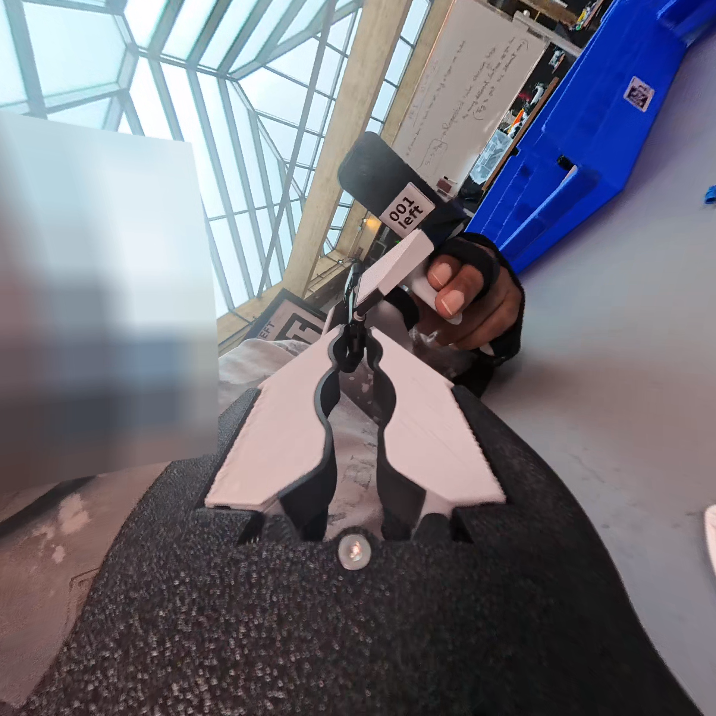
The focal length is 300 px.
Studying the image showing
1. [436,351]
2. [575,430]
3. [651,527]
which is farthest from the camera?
[436,351]

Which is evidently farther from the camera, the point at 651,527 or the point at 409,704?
the point at 651,527

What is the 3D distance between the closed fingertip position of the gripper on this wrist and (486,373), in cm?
23.4

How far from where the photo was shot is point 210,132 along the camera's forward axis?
4.90m

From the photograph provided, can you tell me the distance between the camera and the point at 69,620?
0.19m

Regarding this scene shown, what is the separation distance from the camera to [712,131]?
22.4cm

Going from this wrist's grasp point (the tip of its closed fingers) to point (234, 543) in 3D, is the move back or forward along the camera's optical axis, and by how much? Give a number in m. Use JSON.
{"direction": "back", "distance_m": 0.097}

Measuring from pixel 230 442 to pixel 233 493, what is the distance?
15mm

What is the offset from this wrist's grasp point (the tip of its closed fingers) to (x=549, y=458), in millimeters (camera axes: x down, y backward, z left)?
(75, -29, -116)

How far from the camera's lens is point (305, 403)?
0.09 m

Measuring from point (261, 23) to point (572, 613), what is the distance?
22.989 feet

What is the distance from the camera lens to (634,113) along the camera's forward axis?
322 mm

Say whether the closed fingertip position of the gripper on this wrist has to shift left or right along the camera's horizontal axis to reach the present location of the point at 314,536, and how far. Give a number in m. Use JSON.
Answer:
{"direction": "left", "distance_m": 0.035}

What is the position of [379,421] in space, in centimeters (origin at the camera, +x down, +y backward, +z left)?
(8.5, -40.2, -2.9)

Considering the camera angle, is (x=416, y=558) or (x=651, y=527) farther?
(x=651, y=527)

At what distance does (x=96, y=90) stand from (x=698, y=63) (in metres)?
5.40

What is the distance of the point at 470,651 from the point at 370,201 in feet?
0.90

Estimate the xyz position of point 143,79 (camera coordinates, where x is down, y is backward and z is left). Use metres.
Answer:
(-3.535, -3.810, 2.722)

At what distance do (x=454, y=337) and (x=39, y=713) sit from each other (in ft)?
0.78

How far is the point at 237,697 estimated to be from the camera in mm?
38

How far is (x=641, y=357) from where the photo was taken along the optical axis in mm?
164

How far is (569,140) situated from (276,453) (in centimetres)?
39.4

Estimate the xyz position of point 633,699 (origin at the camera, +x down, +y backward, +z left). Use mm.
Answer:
(43, -38, -35)

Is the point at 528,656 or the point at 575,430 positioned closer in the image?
the point at 528,656

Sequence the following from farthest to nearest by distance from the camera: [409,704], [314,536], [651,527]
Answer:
[314,536], [651,527], [409,704]

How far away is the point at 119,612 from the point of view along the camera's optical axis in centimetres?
4.8

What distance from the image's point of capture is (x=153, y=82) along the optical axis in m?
3.91
